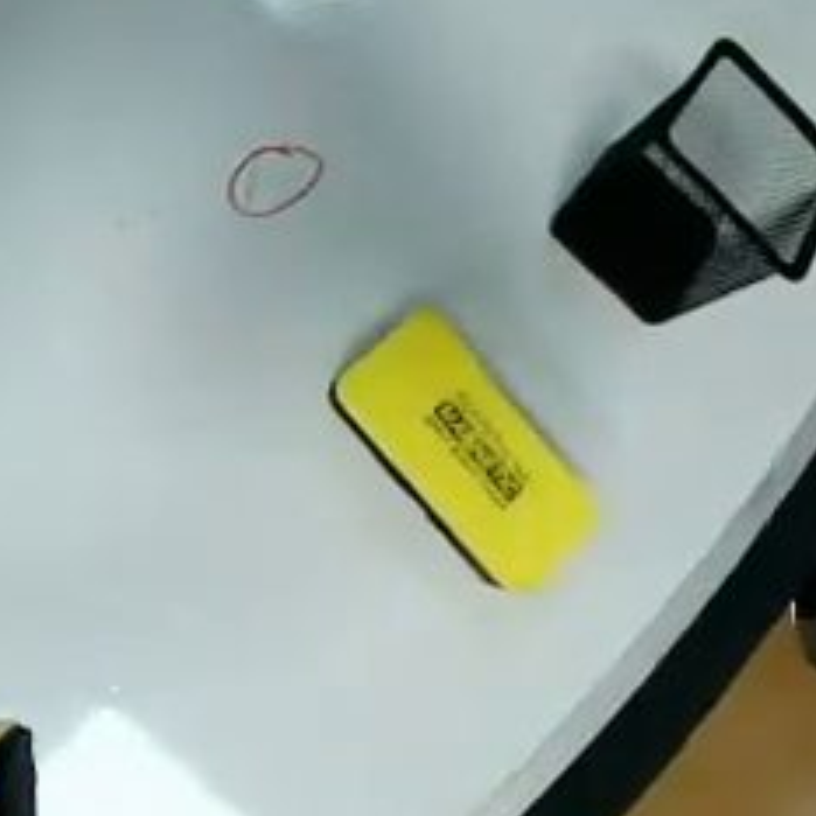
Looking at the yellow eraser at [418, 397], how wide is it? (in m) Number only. 0.051
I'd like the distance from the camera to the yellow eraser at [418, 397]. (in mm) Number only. 272
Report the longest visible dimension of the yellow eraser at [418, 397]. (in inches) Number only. 4.3
